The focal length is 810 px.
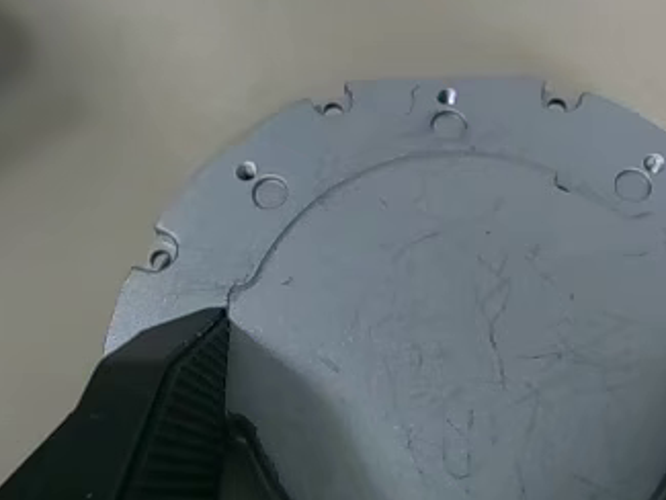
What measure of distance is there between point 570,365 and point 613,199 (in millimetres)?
23

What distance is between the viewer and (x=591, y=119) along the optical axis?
10.5 centimetres

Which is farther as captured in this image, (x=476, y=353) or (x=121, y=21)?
(x=121, y=21)

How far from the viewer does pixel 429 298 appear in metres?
0.095

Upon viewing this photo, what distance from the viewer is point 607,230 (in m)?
0.098

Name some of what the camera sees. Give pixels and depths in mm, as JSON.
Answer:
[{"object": "lid", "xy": [468, 367], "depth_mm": 92}]

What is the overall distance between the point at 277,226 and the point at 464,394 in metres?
0.031

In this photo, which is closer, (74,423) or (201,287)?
(74,423)

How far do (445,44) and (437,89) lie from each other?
5.7 cm

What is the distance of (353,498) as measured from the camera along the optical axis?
88mm

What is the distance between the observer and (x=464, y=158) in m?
0.102

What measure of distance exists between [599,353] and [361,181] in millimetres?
35

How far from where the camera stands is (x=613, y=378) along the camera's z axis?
91 millimetres

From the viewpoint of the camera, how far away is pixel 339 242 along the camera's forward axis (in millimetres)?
100

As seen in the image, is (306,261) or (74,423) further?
(306,261)

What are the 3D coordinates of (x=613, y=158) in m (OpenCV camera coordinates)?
(0.036, -0.012, 0.103)

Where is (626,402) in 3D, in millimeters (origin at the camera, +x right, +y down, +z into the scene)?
(33, 17, 90)

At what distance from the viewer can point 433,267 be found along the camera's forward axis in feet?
0.318
